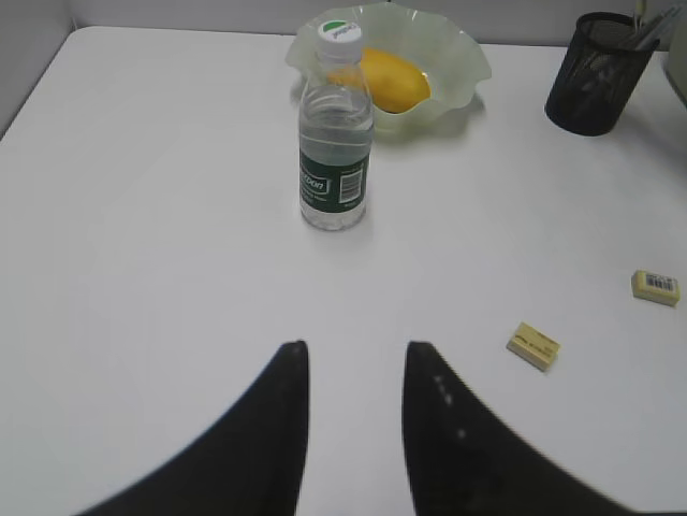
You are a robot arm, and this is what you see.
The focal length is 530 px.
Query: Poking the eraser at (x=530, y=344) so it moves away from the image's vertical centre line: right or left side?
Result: left
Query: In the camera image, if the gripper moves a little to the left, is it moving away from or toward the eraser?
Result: away from
